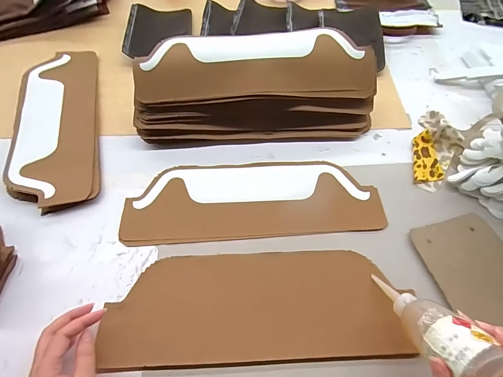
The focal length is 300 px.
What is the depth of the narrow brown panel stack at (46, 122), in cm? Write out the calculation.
Endpoints: (56, 53), (60, 210)
Real size ≈ 29.9 cm
Size in pixels = sqrt((60 - 56)^2 + (210 - 53)^2) = 157 px
Depth = focal length * real size / size in pixels = 300 * 29.9 / 157 = 57.1 cm
